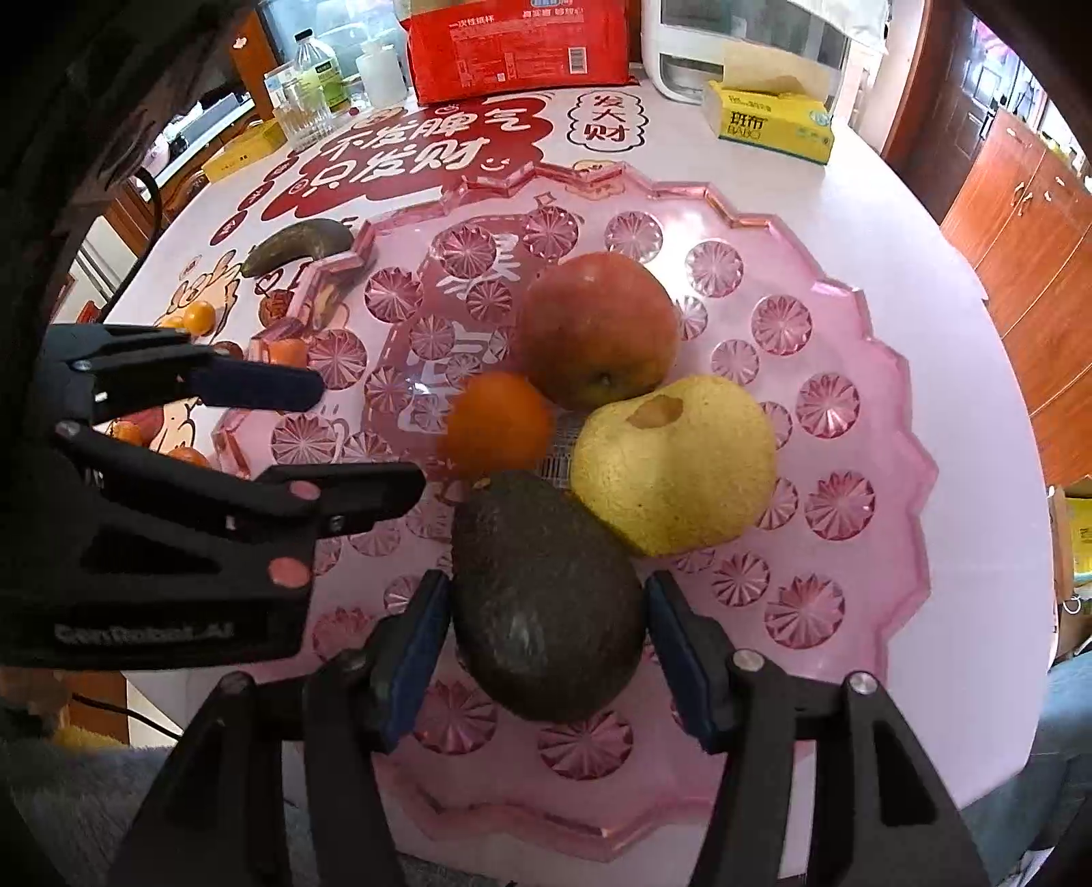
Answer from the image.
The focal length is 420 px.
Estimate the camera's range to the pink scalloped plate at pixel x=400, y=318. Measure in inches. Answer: Roughly 7.3 inches
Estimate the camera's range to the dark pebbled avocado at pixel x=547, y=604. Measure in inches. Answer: Roughly 3.8 inches
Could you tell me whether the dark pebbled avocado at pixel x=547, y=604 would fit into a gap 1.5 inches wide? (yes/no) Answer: No
